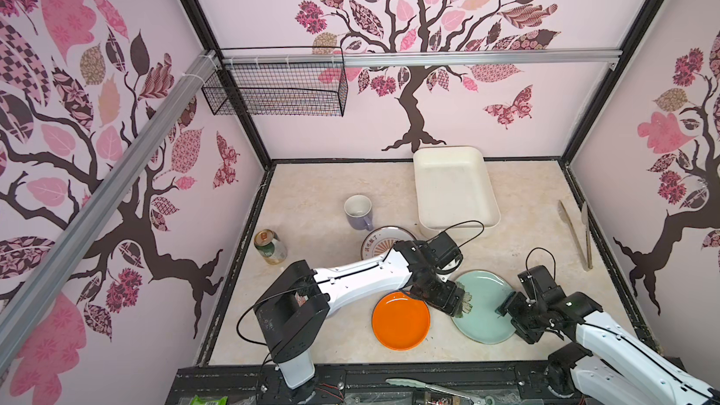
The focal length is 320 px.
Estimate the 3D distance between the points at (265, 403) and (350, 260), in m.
0.399
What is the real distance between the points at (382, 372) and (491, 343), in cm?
28.3
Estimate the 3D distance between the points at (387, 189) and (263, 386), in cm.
66.9
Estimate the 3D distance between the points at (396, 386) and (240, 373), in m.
0.388
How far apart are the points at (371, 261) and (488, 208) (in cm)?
63.2
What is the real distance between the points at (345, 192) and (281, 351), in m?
0.730
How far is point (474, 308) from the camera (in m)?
0.872
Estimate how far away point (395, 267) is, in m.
0.565
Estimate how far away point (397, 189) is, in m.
1.141
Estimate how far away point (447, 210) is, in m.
1.075
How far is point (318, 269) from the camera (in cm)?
49.0
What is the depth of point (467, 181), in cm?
118.3
